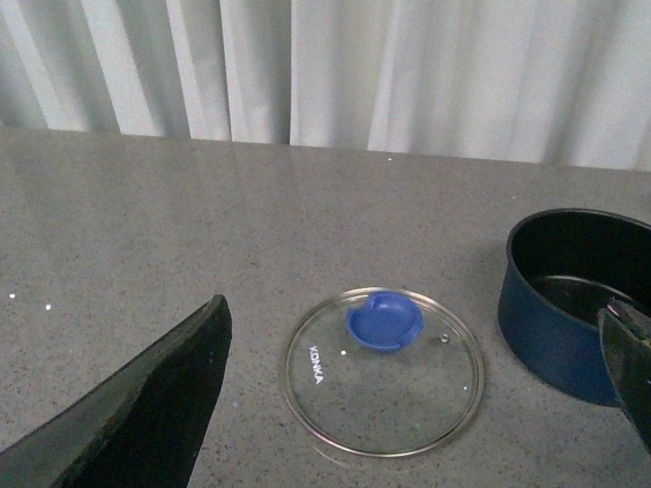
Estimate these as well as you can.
The depth of the lid at (383, 377) is 37.5 centimeters.
To fit around the lid at (383, 377), the fingers should spread 16.4 centimeters.
The pot at (575, 260) is at a depth of 46.9 centimeters.
